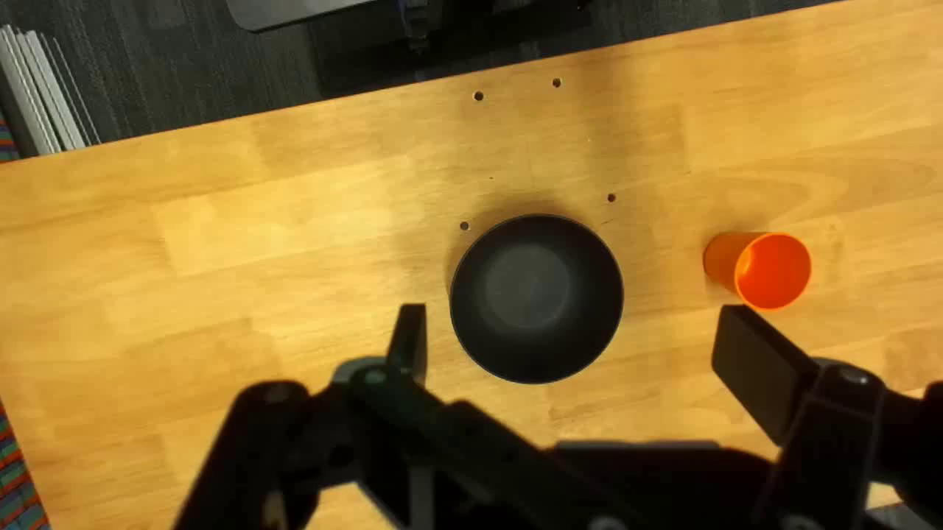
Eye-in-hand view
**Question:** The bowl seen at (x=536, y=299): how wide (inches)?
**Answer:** Roughly 6.8 in

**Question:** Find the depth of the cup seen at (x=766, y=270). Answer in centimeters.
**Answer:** Roughly 58.2 cm

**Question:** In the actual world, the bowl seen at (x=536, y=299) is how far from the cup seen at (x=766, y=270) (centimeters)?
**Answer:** Roughly 24.9 cm

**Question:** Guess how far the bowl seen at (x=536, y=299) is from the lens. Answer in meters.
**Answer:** Roughly 0.591 m

